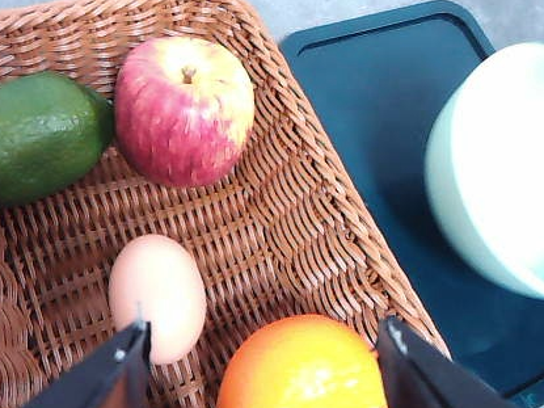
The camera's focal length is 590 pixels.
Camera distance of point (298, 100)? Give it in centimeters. 31.4 cm
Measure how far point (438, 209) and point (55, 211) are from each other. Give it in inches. 8.0 in
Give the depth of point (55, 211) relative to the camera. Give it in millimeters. 314 mm
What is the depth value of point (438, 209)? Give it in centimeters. 32.1 cm
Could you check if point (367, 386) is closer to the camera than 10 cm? no
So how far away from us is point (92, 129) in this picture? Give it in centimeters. 29.2 cm
